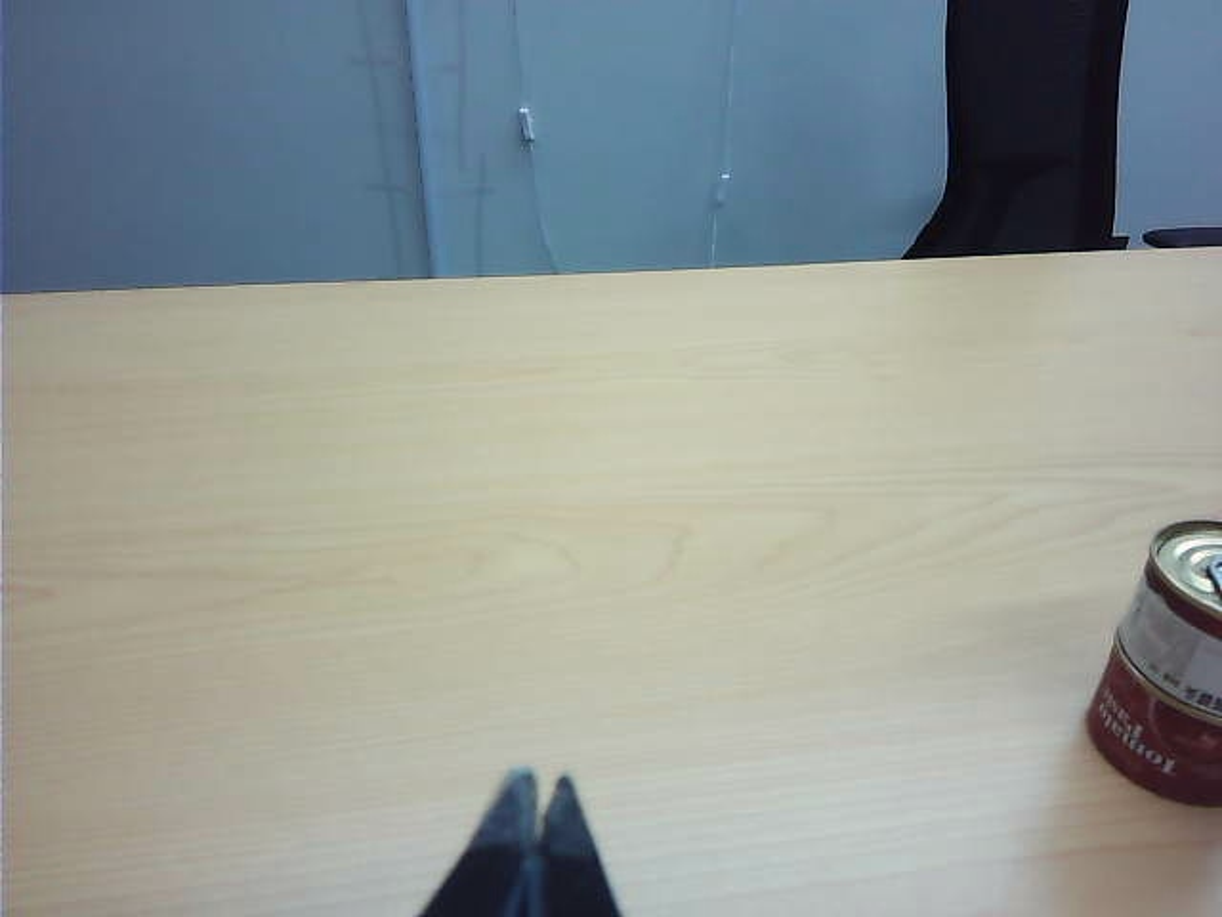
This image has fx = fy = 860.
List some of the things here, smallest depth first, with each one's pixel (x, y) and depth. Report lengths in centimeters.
1. red and silver can: [1156, 709]; 26.8 cm
2. black office chair: [1033, 85]; 144.4 cm

